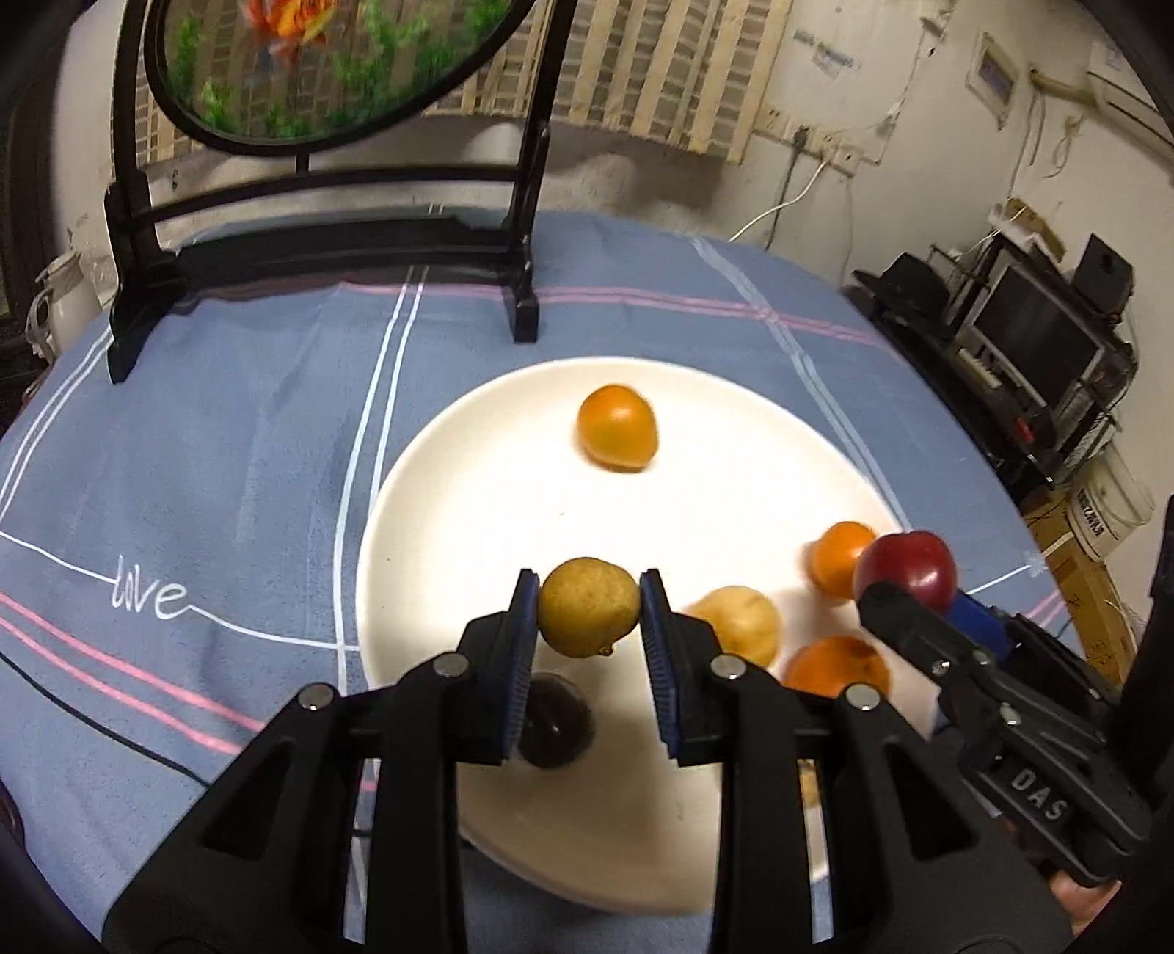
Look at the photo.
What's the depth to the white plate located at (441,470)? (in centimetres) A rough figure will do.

Approximately 18 cm.

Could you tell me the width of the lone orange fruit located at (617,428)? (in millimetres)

About 39 mm.

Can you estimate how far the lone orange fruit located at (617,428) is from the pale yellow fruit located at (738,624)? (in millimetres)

Close to 105 mm.

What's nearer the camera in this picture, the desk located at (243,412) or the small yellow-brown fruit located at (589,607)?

The small yellow-brown fruit is nearer the lens.

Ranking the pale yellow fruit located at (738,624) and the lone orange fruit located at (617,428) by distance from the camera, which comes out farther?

The farther one is the lone orange fruit.

